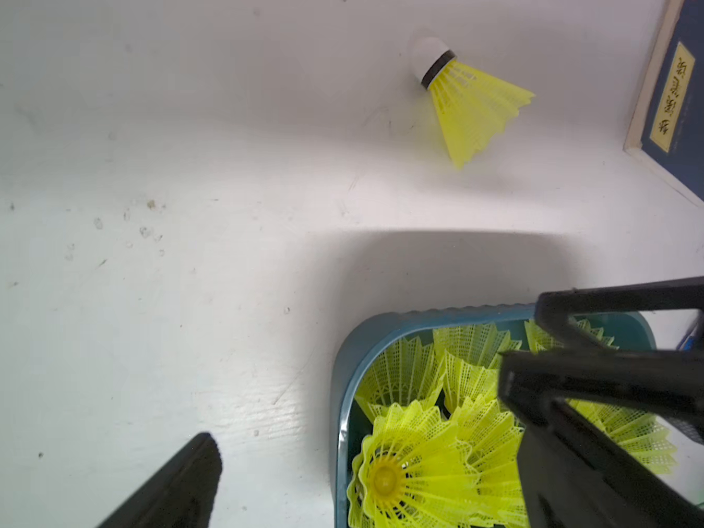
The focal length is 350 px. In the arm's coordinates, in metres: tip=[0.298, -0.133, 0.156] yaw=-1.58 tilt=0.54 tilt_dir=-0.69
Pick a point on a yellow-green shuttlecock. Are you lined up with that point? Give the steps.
Yellow-green shuttlecock: at (476, 102)
Spot straight below the gripper: (297, 319)
Gap right in the picture ~ 0.114 m
Gap up in the picture ~ 0.132 m
Picture right, in the arm's axes = (cos(yaw), sin(yaw)) = (cos(-1.58), sin(-1.58)) = (-0.009, -1.000)
Picture up, in the arm's axes = (-sin(yaw), cos(yaw)) = (1.000, -0.009)
Move = gap right * picture right + gap up * picture up = 0.114 * (-0.009, -1.000) + 0.132 * (1.000, -0.009) = (0.131, -0.115) m
Goal = tip + move = (0.298, -0.133) + (0.131, -0.115) = (0.429, -0.248) m
Length of the move = sqrt(0.131**2 + (-0.115)**2) = 0.174 m
Lined up (within 0.02 m)? 0.174 >= 0.02, so no
